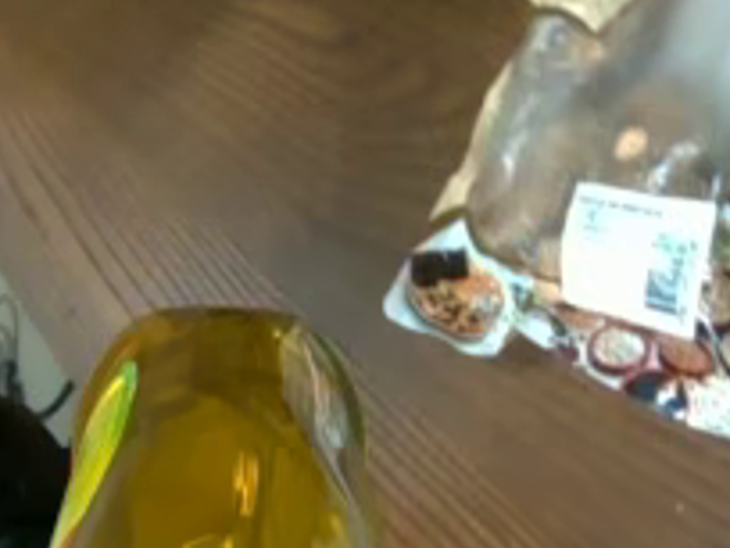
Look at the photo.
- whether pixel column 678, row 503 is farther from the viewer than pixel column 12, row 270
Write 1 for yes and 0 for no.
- 0
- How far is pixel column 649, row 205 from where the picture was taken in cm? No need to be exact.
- 36 cm
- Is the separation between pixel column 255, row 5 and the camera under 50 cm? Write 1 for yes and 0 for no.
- 0
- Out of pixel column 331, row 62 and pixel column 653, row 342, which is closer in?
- pixel column 653, row 342
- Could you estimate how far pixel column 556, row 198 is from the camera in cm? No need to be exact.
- 39 cm
